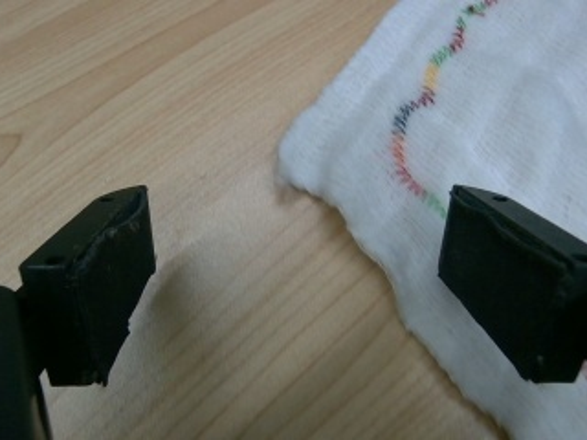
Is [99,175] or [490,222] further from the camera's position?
[99,175]

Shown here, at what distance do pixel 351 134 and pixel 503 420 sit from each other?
0.088 meters

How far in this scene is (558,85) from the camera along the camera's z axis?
0.472 ft

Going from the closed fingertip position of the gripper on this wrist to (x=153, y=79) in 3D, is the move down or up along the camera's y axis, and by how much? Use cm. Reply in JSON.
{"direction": "up", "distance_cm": 4.4}

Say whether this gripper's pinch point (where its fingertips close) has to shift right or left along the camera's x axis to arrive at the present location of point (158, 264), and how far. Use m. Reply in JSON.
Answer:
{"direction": "left", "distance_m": 0.036}

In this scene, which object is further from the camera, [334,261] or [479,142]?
[479,142]

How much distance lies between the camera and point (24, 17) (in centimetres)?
14.4

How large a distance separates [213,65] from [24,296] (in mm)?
103

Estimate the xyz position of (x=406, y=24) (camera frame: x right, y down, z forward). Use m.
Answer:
(0.042, -0.074, 0.153)

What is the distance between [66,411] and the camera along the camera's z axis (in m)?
0.091

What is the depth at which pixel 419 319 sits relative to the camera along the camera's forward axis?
0.348 feet

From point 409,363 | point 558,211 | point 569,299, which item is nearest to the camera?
point 569,299

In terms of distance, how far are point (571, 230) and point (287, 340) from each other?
0.089m

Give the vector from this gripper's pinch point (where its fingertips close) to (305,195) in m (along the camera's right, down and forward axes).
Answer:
(0.005, -0.003, 0.012)

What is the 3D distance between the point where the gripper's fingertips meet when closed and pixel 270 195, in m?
0.013

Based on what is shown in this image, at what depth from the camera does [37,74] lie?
0.133 m

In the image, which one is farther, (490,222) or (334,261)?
(334,261)

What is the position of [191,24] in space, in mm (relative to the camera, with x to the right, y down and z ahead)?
(-38, -73, 147)

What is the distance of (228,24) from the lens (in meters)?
0.148

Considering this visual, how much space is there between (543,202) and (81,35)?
0.167 meters

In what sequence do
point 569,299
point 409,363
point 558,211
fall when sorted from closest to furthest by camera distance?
point 569,299
point 409,363
point 558,211

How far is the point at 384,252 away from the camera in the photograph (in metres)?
0.113

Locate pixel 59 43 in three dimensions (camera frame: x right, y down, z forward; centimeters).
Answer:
(-8.6, -6.5, 14.0)

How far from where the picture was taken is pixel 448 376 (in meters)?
0.101

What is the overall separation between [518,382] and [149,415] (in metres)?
0.090

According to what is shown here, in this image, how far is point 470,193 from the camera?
8.9cm

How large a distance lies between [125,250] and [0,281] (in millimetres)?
53
